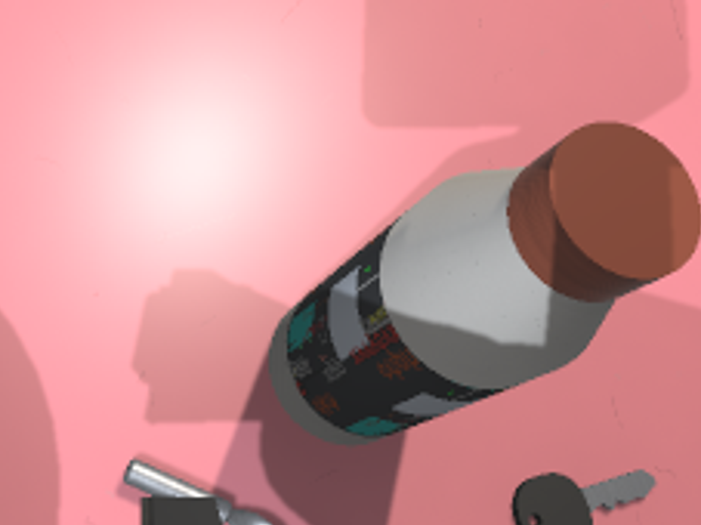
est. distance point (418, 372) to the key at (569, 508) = 10.5 centimeters
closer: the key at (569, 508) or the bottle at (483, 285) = the bottle
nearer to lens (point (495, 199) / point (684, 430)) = point (495, 199)
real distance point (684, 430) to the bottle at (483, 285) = 16.1 centimeters
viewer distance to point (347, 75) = 32.5 centimeters
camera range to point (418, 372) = 21.9 centimeters
